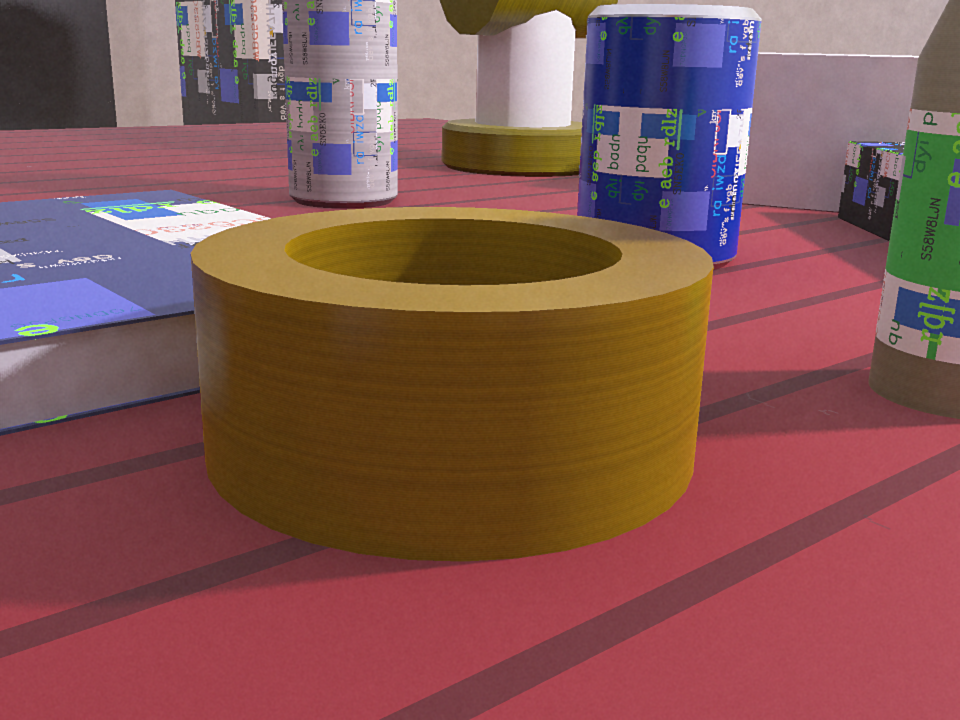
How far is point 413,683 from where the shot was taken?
0.145 meters

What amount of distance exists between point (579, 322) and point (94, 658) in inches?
3.77

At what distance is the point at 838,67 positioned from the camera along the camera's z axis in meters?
0.575

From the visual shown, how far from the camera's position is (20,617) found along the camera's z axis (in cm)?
15.9

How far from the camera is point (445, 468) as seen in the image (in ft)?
0.571

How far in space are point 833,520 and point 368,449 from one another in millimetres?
98

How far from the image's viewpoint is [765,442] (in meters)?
0.239

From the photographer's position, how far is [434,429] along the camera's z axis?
17.2 centimetres

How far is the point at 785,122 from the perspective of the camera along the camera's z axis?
0.597 m

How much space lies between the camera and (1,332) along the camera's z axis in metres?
0.233

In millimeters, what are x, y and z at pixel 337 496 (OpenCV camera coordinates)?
(-26, 25, 180)

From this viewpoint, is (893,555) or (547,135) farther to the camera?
(547,135)

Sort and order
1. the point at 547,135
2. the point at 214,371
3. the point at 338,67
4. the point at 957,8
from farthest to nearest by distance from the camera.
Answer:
the point at 547,135 → the point at 338,67 → the point at 957,8 → the point at 214,371

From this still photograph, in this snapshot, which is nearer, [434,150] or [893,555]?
[893,555]

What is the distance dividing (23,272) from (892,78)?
48.6 centimetres

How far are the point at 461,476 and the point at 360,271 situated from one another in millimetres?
92

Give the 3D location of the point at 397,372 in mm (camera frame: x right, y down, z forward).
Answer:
(-14, 2, 169)
